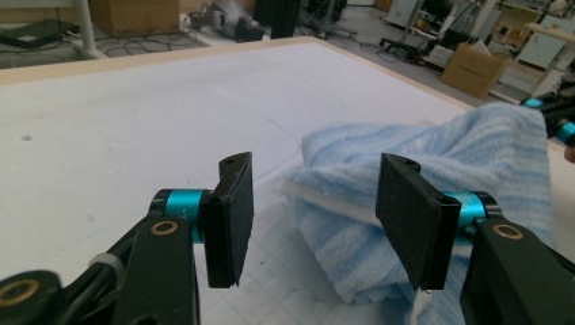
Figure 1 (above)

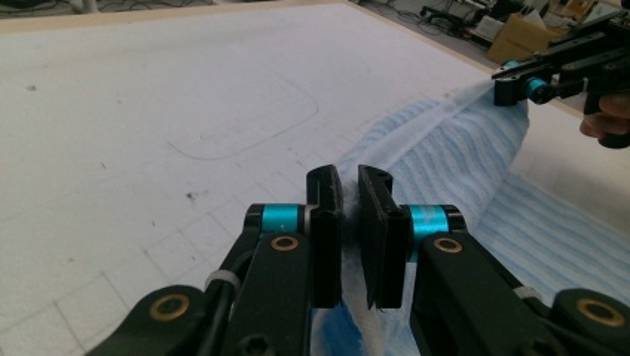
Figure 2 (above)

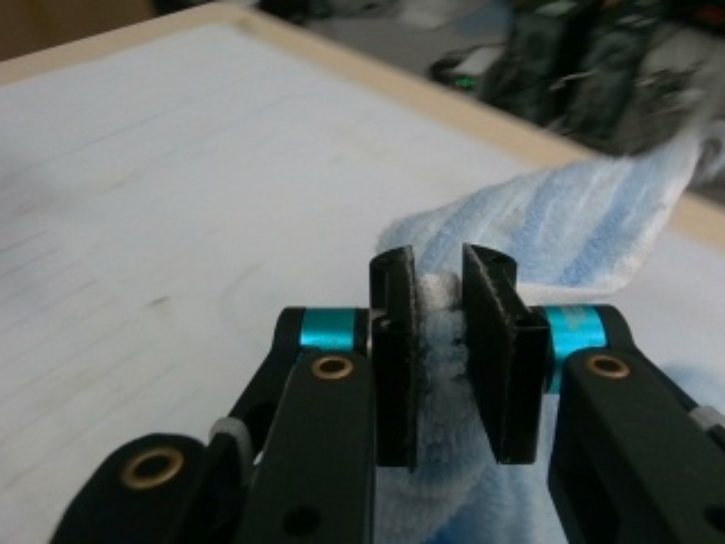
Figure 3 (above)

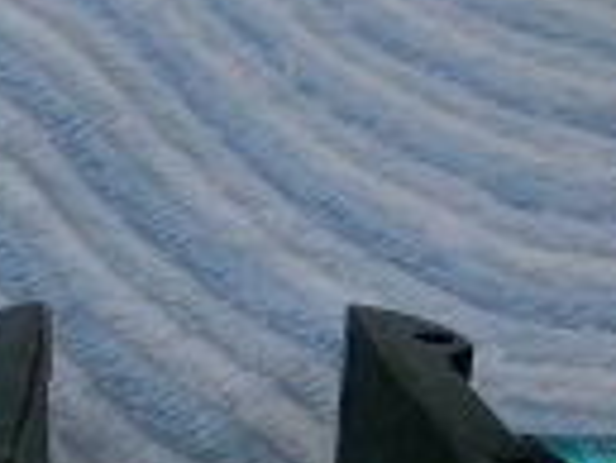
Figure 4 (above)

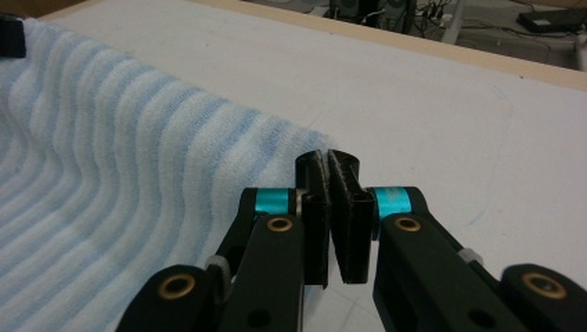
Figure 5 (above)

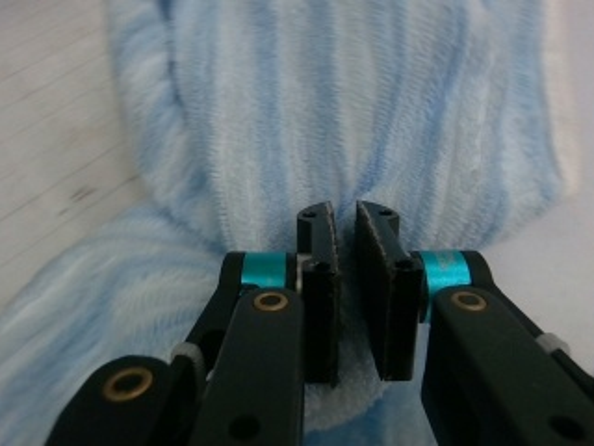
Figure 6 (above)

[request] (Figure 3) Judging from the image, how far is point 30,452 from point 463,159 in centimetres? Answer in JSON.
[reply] {"value_cm": 29.6}
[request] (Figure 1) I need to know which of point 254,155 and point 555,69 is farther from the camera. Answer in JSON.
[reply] {"value": "point 555,69"}
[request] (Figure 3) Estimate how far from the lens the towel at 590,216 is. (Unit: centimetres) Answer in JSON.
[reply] {"value_cm": 13.1}
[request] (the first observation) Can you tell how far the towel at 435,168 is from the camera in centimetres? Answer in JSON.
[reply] {"value_cm": 16.1}
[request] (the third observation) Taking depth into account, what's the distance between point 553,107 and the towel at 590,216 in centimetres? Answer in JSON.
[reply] {"value_cm": 159.4}
